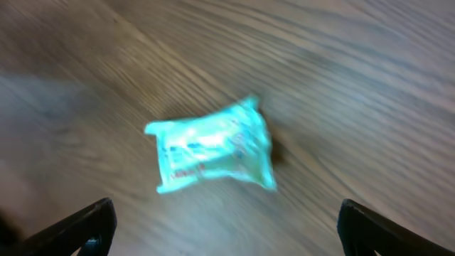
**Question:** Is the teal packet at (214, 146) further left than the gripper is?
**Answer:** yes

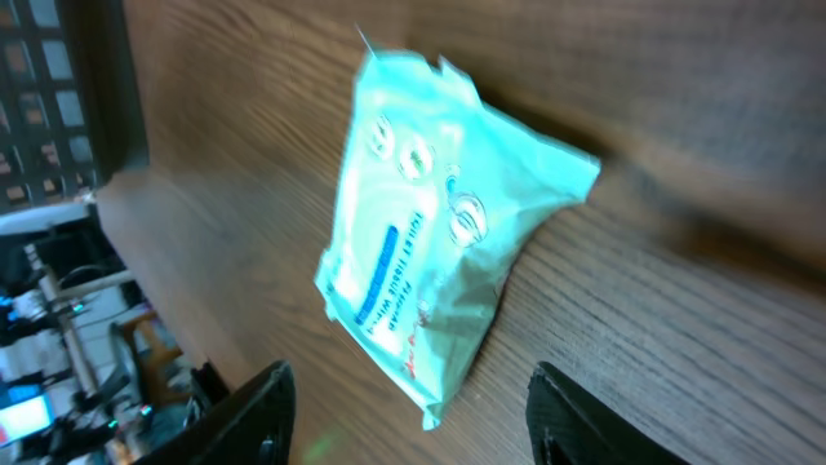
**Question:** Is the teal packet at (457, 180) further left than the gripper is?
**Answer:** no

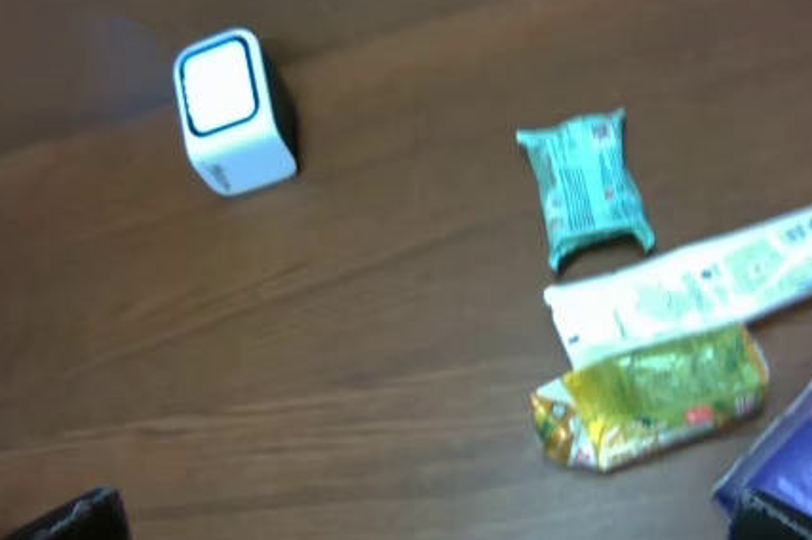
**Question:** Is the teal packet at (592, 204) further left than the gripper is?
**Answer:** no

